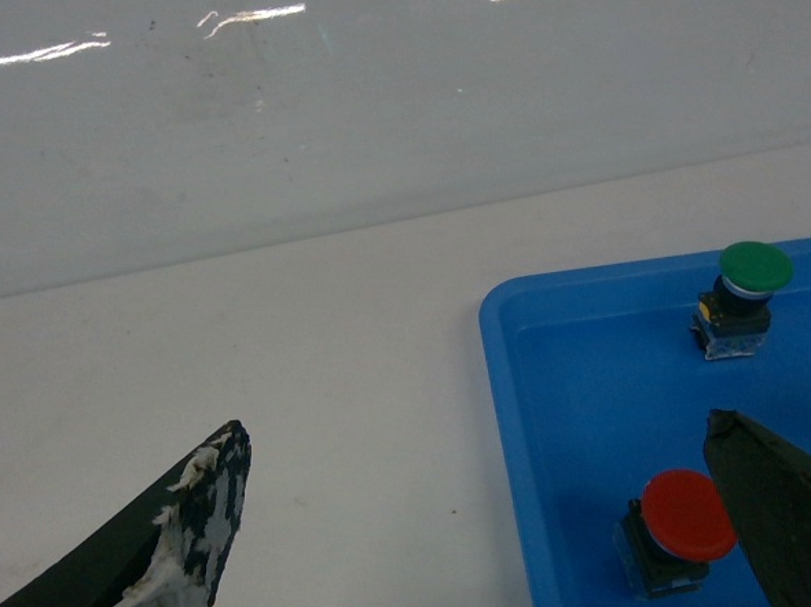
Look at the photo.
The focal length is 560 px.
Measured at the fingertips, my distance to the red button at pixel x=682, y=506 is 16.7 cm.
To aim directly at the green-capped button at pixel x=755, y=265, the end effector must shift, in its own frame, down.
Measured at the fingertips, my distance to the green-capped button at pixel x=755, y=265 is 27.6 cm.
